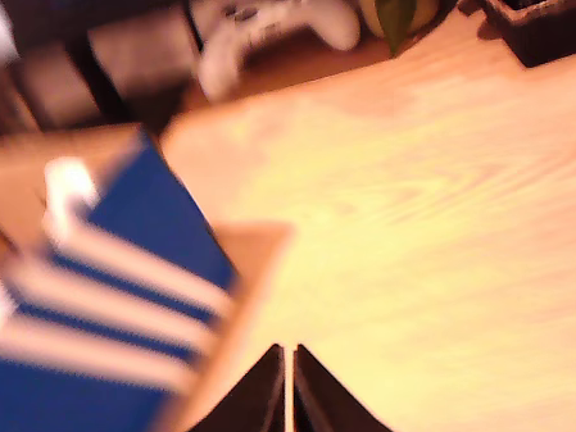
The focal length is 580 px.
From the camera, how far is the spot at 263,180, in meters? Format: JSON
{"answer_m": 0.433}
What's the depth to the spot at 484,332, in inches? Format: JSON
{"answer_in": 10.4}
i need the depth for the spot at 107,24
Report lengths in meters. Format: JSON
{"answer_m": 0.464}
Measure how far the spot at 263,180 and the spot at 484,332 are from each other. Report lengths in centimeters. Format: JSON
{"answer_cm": 21.5}
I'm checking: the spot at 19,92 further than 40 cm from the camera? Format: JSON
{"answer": true}
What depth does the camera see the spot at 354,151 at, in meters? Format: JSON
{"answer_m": 0.415}
